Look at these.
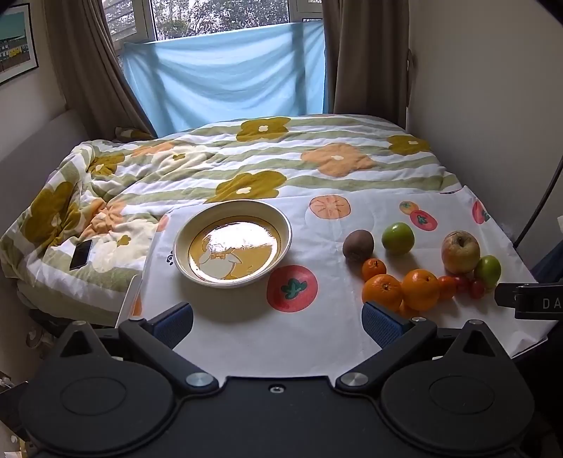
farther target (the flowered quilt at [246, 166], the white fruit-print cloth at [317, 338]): the flowered quilt
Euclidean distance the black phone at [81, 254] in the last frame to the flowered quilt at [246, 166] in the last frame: 72.2 cm
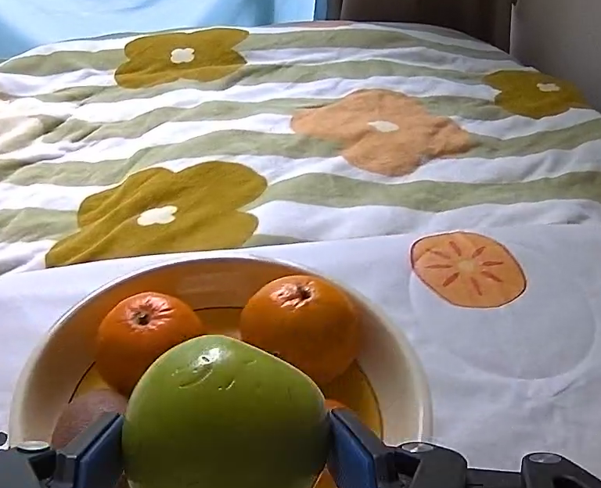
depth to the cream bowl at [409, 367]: 28.0 cm
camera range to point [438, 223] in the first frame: 46.1 cm
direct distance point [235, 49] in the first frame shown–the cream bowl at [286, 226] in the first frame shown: 146.1 cm
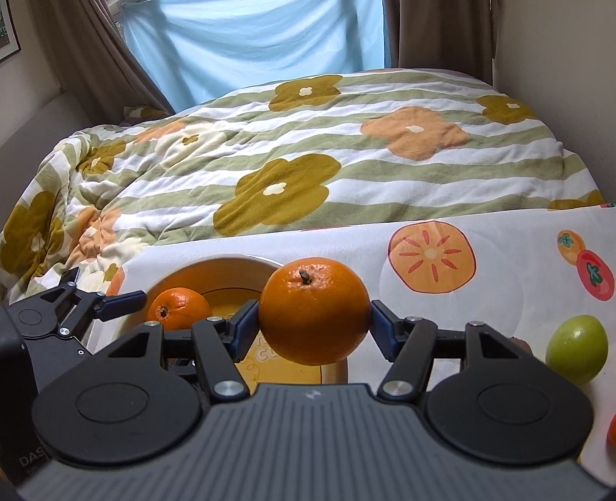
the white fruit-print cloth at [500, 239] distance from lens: 23.9 cm
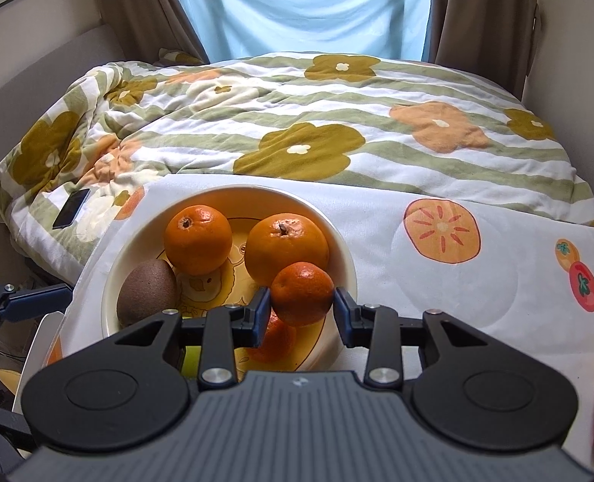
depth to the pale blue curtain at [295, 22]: 111.4 cm
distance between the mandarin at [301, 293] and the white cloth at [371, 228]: 14.8 cm
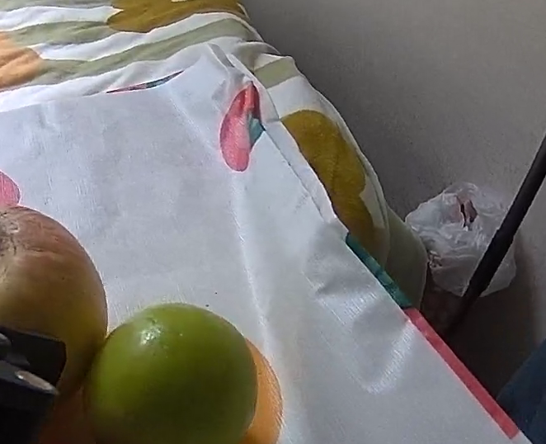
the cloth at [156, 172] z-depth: 31.6 cm
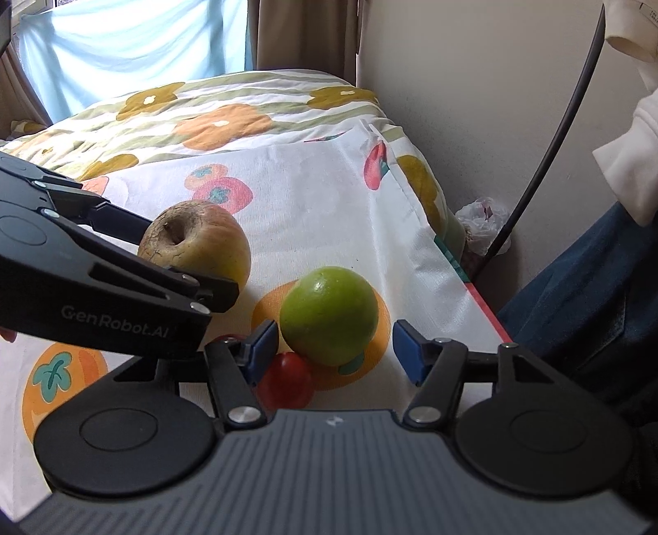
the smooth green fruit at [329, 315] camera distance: 12.6 cm
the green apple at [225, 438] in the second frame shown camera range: 12.1 cm
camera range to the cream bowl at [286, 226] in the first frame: 43.8 cm
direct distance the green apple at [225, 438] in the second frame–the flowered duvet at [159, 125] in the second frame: 86.8 cm
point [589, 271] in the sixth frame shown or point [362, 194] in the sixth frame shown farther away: point [362, 194] in the sixth frame shown
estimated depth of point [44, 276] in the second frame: 38.0 cm
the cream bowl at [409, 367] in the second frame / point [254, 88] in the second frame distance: 83.6 cm
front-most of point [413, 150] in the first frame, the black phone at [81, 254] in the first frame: the black phone at [81, 254] in the first frame
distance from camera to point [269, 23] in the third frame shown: 108.8 cm
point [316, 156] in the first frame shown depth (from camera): 102.4 cm
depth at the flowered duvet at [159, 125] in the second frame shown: 92.8 cm
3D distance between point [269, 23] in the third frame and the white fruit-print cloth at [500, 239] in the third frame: 138.4 cm
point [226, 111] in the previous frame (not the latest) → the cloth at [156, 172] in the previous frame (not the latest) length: 6.1 cm
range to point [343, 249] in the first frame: 40.6 cm
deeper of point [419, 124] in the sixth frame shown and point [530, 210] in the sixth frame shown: point [419, 124] in the sixth frame shown
